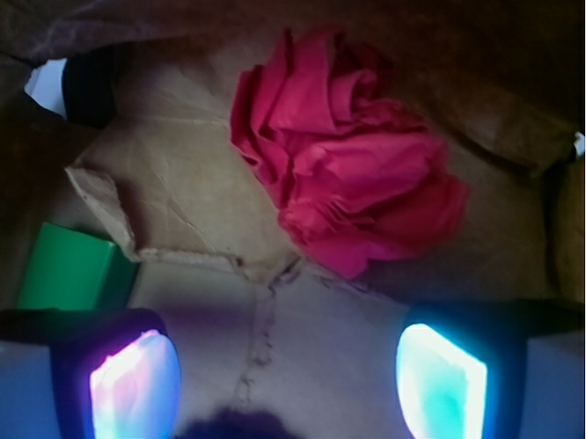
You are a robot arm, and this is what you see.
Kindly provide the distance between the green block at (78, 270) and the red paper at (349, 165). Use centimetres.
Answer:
8 centimetres
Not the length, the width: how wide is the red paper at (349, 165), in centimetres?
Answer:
4 centimetres
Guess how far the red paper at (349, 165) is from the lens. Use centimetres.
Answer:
6 centimetres
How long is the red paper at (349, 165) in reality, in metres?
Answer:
0.06 metres
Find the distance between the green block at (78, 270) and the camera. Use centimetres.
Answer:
9 centimetres
